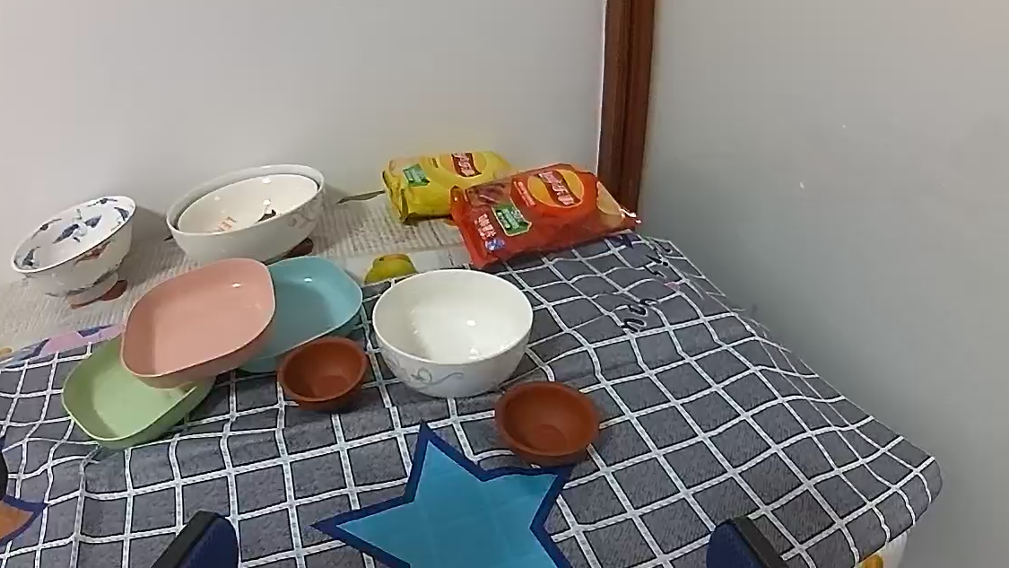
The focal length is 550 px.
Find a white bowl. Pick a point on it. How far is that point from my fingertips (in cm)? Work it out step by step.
Where the fingertips would meet: pixel (478, 514), depth: about 12.9 cm
White bowl: pixel (454, 330), depth: about 46.4 cm
Forward = object depth - fingertip depth = 46.4 - 12.9 = 33.5 cm
Right of the fingertips: about -1.8 cm
Down from the fingertips: about -6.3 cm
Total distance = sqrt(forward^2 + right^2 + down^2) = sqrt(33.5^2 + (-1.8)^2 + (-6.3)^2) = 34.1 cm
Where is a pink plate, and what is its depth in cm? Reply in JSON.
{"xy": [200, 322], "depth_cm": 45.4}
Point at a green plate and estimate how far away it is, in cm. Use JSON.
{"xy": [120, 412], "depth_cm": 41.5}
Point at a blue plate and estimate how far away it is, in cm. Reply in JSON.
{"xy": [319, 298], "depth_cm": 52.9}
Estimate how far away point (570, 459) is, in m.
0.364
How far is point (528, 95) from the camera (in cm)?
73.6
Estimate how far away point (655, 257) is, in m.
0.590
